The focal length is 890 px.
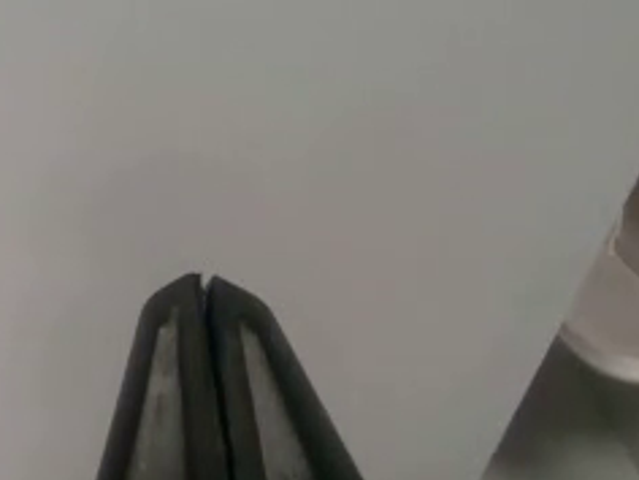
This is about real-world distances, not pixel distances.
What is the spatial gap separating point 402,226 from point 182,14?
96mm

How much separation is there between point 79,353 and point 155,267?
0.130ft

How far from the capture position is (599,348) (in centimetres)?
39.3

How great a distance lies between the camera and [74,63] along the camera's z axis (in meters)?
0.216

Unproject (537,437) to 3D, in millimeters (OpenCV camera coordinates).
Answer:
(141, 133, 624)

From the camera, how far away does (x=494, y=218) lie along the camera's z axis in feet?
0.941

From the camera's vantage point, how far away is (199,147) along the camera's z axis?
241 millimetres

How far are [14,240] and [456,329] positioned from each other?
0.151 metres

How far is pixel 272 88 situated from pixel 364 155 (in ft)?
0.118

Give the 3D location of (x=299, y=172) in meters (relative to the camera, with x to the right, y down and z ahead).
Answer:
(-0.007, -0.019, 0.255)

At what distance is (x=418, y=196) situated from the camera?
0.273 metres

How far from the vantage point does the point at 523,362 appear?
330 mm

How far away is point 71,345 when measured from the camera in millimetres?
266

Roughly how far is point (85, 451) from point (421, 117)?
0.508 ft

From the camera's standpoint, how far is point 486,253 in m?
0.294

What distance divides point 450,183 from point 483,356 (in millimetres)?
78

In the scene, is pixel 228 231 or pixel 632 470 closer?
pixel 228 231

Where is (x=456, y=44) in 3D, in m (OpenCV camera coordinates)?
(0.033, -0.049, 0.247)

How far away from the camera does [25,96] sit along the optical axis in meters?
0.216
